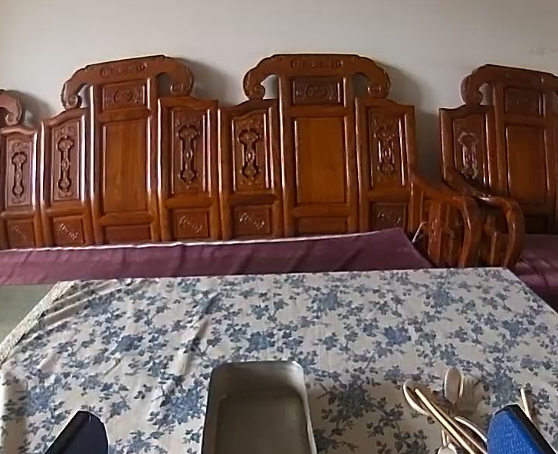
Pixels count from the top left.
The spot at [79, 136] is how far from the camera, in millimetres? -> around 1673 millimetres
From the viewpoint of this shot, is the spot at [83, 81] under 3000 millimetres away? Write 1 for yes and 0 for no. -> 1
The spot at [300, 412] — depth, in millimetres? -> around 588 millimetres
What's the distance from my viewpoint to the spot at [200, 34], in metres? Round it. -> around 1.65 metres
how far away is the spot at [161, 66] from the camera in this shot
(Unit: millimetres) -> around 1637 millimetres
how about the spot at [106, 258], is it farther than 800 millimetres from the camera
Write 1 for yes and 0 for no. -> 1
